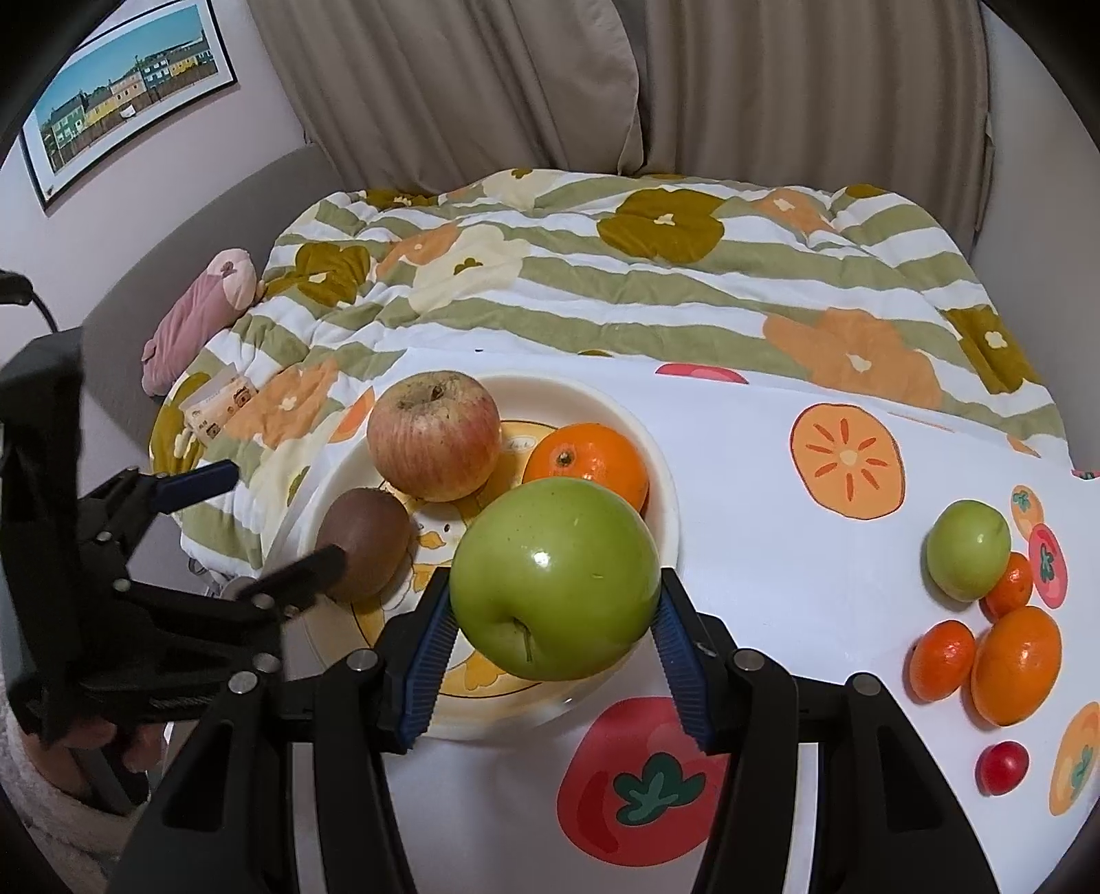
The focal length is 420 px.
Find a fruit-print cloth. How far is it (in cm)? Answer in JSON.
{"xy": [790, 550], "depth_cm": 18.7}
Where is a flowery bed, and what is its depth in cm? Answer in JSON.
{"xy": [618, 275], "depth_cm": 66.4}
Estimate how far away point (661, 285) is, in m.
0.627
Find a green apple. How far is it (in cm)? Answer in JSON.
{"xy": [555, 578], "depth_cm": 8.8}
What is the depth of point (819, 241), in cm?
63.7
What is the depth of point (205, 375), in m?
0.658
